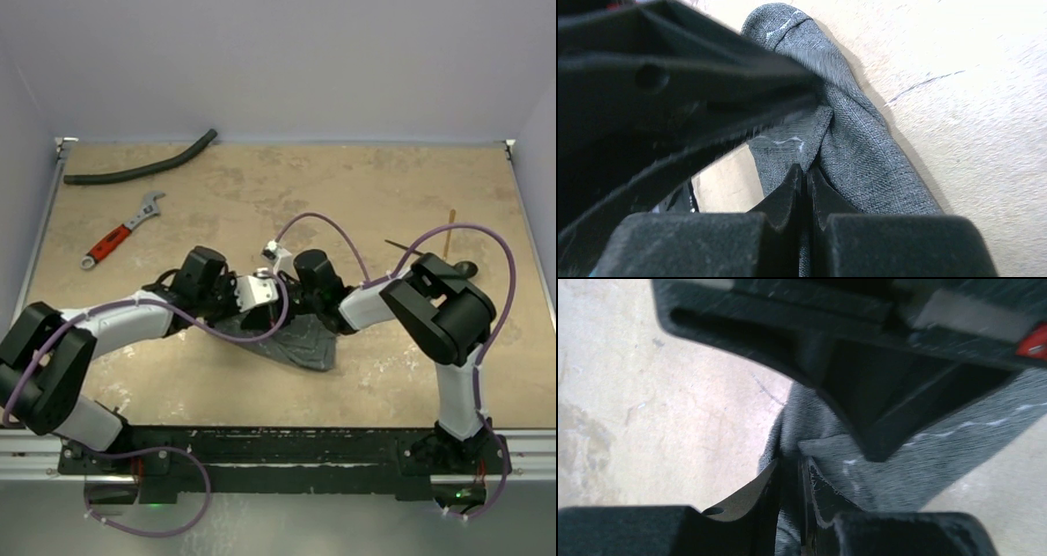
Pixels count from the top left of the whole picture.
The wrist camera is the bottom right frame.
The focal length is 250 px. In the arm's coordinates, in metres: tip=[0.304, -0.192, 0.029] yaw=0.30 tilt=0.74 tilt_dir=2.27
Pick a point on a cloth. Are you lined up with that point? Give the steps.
Cloth: pixel (915, 458)
Spot straight below the gripper: (793, 461)
Error right in the image ≈ 0.068 m
Error up in the image ≈ 0.008 m
Image right, in the arm's axes = (cos(yaw), sin(yaw)) = (cos(0.30), sin(0.30)) = (0.955, 0.296)
Image up, in the arm's axes = (-sin(yaw), cos(yaw)) = (-0.296, 0.955)
Move = error right × image right + error up × image up = 0.068 × (0.955, 0.296) + 0.008 × (-0.296, 0.955) = (0.063, 0.028) m
Goal = tip + move = (0.304, -0.192) + (0.063, 0.028) = (0.367, -0.164) m
Distance to move = √(0.063² + 0.028²) = 0.069 m
Lined up (within 0.02 m)? 0.069 ≥ 0.02, so no
